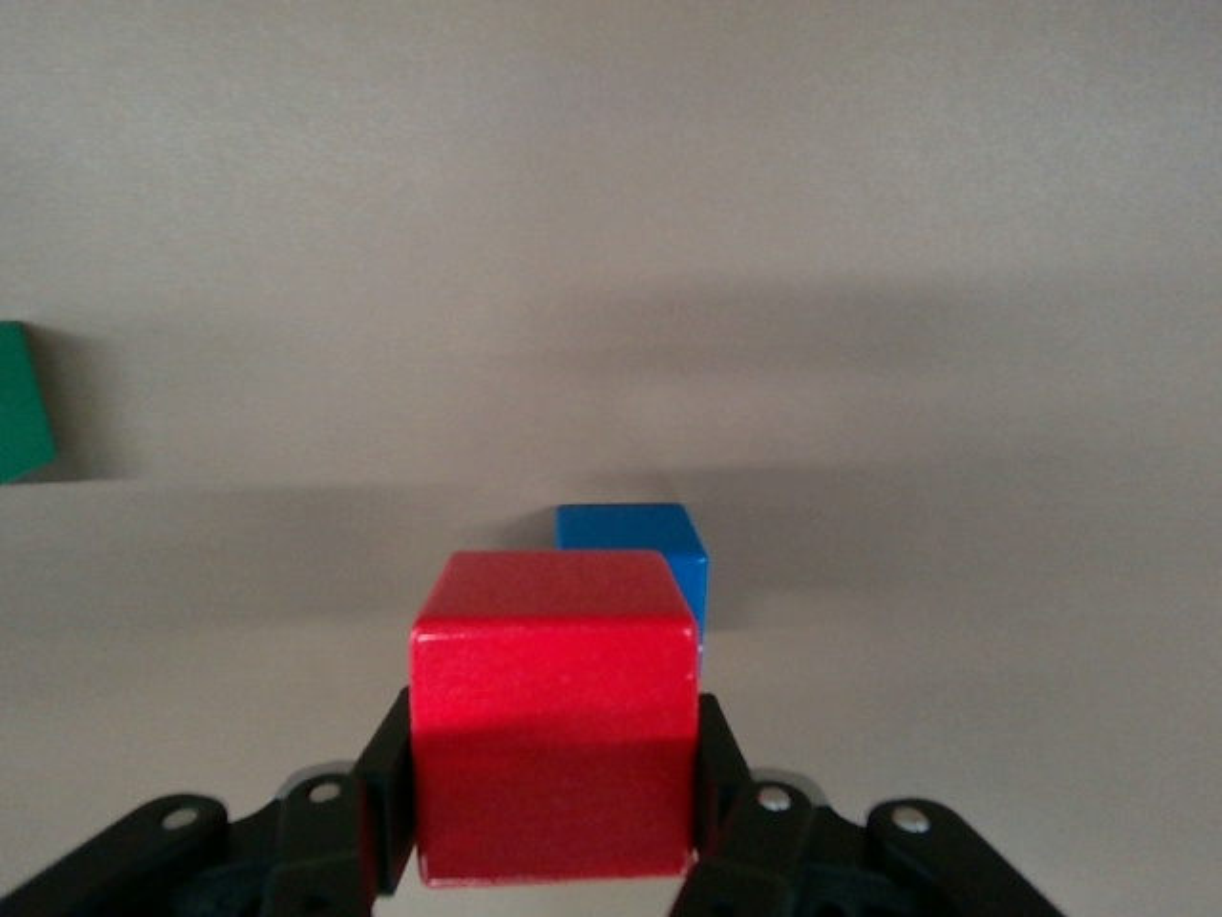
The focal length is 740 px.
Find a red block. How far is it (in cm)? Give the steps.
Position in the image: (554, 658)
Opposite edges: (411, 717), (695, 717)
Size in the image = 695 - 411 = 284 px
True size: about 5.1 cm
Depth = focal length * true size / size in the image = 740 * 5.1 / 284 = 13.3 cm
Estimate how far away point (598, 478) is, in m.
0.277
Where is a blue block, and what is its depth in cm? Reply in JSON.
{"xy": [587, 526], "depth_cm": 26.4}
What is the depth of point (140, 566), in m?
0.274
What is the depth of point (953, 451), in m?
0.285
